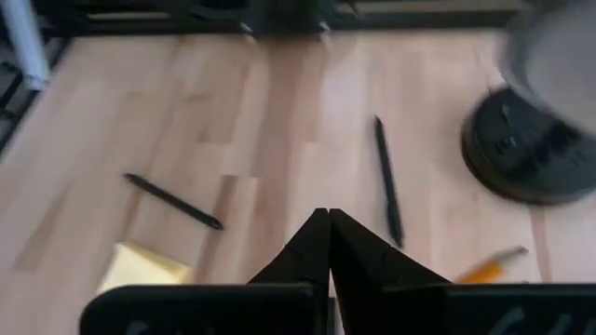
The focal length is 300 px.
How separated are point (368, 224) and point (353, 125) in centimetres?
11.7

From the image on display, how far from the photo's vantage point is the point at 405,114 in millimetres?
345

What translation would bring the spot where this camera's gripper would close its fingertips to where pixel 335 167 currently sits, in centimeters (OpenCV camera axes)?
(2.5, -2.0, 21.9)

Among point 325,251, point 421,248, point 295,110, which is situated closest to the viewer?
point 325,251

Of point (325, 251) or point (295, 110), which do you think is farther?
point (295, 110)

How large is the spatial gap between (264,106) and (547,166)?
0.977 ft

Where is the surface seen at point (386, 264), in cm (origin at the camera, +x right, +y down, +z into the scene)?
(1.8, 2.1, 6.5)

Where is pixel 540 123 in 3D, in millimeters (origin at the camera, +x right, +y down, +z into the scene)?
(228, -43, 287)

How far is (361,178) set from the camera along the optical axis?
1.044 ft

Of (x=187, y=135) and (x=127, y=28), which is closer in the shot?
(x=187, y=135)

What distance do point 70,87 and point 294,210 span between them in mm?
393

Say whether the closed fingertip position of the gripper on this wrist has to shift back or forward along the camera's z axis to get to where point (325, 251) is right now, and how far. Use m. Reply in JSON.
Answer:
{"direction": "back", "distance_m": 0.038}

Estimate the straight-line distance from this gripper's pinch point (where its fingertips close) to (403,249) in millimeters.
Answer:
201

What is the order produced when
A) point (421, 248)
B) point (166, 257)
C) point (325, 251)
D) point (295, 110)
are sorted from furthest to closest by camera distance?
point (295, 110)
point (166, 257)
point (421, 248)
point (325, 251)

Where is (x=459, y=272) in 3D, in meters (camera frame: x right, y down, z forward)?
(0.139, 0.093, 0.268)

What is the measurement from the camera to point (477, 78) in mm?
354

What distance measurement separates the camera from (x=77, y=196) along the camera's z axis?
0.35 metres

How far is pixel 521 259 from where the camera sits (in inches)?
10.45

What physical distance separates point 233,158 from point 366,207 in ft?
0.52

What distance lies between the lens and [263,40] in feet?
1.40

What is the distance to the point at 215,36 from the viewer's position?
44.4cm

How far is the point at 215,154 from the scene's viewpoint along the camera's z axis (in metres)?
0.35

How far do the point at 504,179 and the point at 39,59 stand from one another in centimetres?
62.3

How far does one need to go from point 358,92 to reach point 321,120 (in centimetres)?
5.9

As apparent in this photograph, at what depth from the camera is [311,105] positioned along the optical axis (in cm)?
36.7

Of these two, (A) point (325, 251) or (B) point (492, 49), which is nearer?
(A) point (325, 251)

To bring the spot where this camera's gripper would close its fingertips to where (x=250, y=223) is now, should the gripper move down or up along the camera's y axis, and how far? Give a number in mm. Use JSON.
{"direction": "down", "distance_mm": 39}
